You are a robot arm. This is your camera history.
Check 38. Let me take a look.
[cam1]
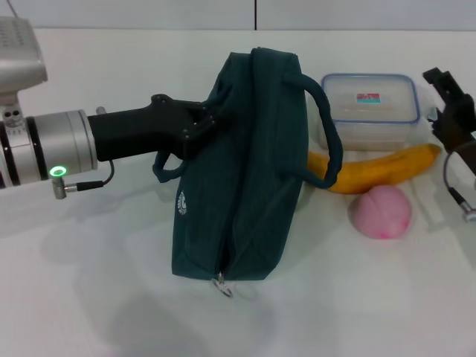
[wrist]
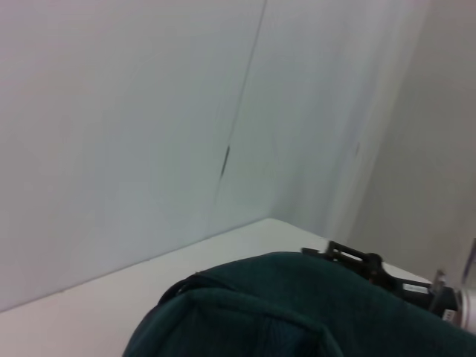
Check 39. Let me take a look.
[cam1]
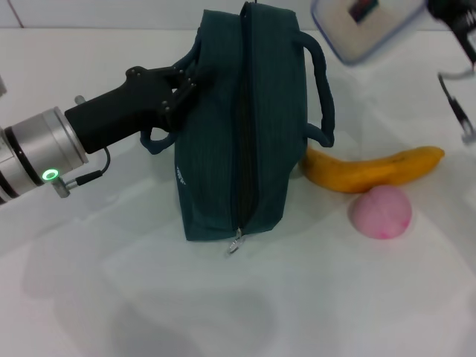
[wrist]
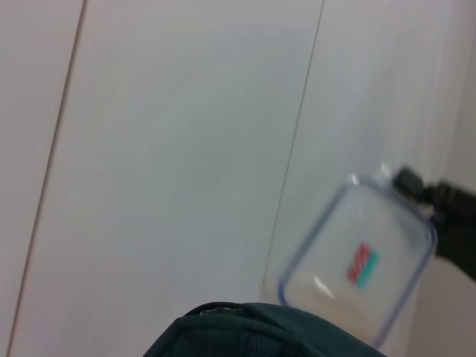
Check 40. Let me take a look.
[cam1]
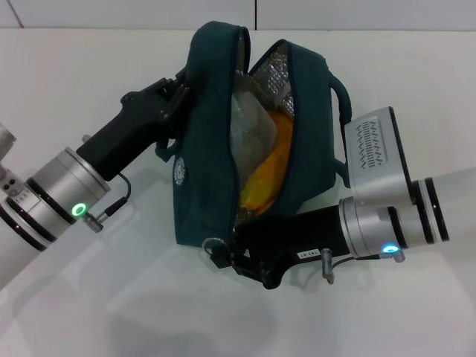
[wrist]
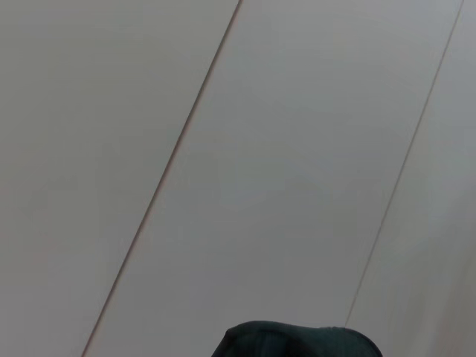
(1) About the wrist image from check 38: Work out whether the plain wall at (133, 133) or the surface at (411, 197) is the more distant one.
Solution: The surface at (411, 197).
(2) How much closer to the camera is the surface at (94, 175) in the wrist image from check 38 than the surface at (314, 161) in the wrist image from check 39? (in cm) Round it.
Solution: 31 centimeters.
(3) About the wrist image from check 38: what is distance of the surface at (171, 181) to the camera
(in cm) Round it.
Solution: 55 centimeters.
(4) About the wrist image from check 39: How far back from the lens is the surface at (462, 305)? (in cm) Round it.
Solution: 144 centimeters.
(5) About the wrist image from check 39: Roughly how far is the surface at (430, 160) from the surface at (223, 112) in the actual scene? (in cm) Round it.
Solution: 104 centimeters.
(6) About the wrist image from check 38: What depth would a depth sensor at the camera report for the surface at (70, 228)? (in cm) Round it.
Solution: 43 centimeters.
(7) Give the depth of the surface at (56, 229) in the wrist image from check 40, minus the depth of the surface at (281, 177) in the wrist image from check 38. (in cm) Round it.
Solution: -51 centimeters.
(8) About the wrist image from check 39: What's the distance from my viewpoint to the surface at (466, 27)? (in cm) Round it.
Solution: 147 centimeters.
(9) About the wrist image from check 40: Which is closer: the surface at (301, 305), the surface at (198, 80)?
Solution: The surface at (198, 80).
